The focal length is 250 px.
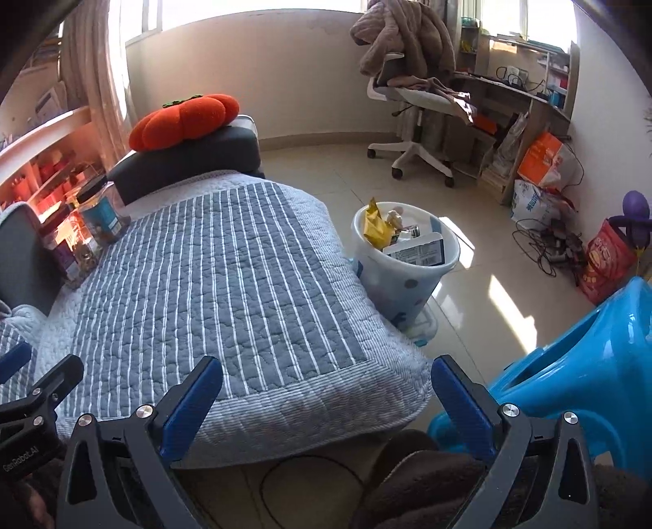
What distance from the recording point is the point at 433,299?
2.283ft

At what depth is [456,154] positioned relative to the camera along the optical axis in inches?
59.17

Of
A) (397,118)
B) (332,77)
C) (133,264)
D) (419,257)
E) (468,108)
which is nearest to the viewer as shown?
(419,257)

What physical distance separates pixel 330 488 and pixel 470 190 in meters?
1.534

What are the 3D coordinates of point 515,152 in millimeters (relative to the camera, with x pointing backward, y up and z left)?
(-936, 728, -1026)

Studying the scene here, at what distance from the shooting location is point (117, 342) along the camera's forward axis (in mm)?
277

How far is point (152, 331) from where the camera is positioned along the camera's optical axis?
0.298m

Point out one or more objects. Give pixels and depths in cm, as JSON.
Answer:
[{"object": "yellow wrapper", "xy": [375, 228], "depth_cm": 36.9}, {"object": "flat printed box", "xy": [420, 252], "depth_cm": 35.2}]

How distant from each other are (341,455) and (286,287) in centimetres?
36.6

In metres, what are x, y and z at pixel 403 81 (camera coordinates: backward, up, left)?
(-0.931, 1.061, -0.395)

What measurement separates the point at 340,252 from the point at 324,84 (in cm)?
157.9

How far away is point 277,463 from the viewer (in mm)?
411

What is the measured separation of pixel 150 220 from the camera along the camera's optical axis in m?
0.475

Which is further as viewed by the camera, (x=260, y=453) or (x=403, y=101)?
(x=403, y=101)

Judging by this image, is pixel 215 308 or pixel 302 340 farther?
pixel 215 308

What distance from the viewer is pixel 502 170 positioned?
1093 millimetres

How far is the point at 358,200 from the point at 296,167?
500mm

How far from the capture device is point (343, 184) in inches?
45.45
